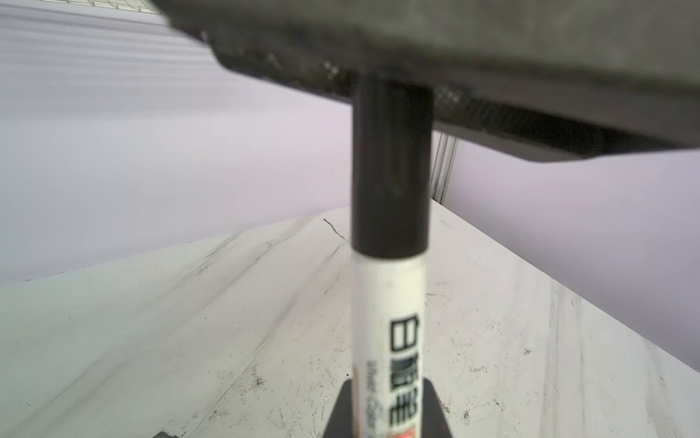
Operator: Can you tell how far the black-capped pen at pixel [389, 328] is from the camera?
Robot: 5.6 cm.
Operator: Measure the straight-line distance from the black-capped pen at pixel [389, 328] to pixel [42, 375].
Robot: Roughly 43.8 cm in a straight line.
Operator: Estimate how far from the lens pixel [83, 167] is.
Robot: Maybe 44.0 cm.
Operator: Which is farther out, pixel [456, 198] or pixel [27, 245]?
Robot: Pixel [456, 198] is the more distant one.
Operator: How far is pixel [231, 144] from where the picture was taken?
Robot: 52.1 cm.
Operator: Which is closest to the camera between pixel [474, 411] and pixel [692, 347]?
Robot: Pixel [474, 411] sits closer.
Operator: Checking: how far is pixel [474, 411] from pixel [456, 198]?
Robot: roughly 51.0 cm
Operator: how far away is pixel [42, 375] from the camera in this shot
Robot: Depth: 36.3 cm.
